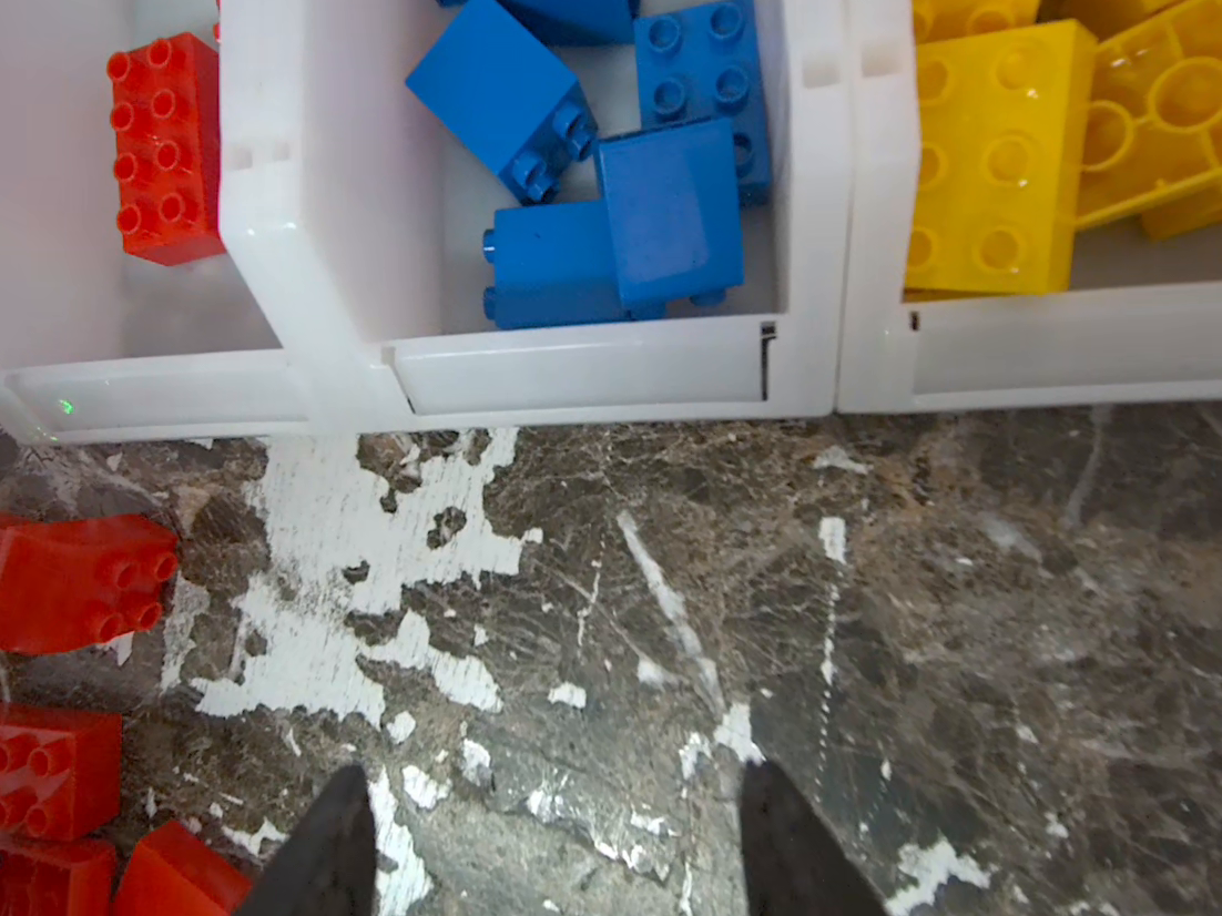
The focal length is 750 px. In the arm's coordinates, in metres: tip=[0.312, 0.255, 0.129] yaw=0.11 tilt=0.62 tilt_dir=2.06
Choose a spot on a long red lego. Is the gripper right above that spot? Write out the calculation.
Long red lego: at (163, 118)
Where the gripper would land: (661, 619)
Offset right in the picture ~ -0.151 m
Offset up in the picture ~ 0.140 m
Picture right, in the arm's axes = (cos(yaw), sin(yaw)) = (cos(0.11), sin(0.11)) = (0.994, 0.110)
Picture up, in the arm's axes = (-sin(yaw), cos(yaw)) = (-0.110, 0.994)
Move = offset right * picture right + offset up * picture up = -0.151 * (0.994, 0.110) + 0.140 * (-0.110, 0.994) = (-0.165, 0.123) m
Target = tip + move = (0.312, 0.255) + (-0.165, 0.123) = (0.147, 0.378) m
Length of the move = sqrt((-0.165)**2 + 0.123**2) = 0.206 m
Lined up (within 0.02 m)? 0.206 >= 0.02, so no
